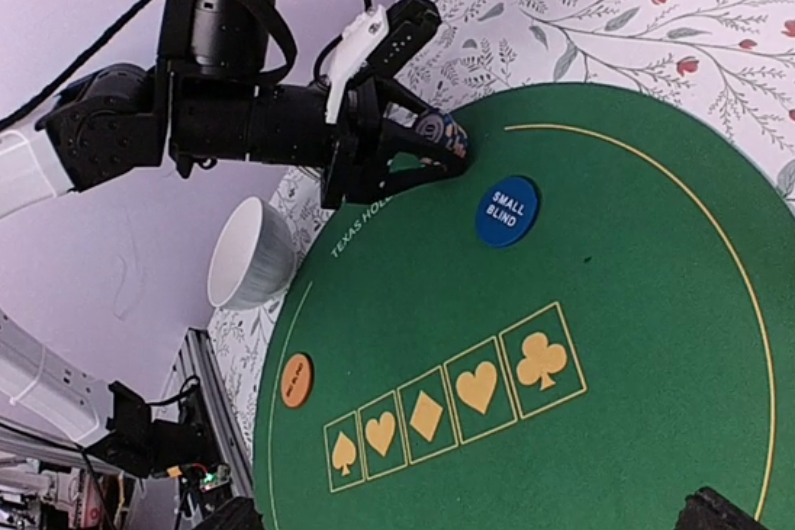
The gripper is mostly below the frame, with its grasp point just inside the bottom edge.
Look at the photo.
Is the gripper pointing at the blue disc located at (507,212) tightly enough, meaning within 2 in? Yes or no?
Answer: yes
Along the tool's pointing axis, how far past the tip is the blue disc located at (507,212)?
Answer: 24.4 cm
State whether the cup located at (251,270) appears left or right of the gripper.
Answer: left
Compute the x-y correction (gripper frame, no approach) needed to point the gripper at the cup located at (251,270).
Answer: left by 19.6 cm, down by 9.1 cm
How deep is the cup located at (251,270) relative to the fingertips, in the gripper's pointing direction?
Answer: 32.7 cm
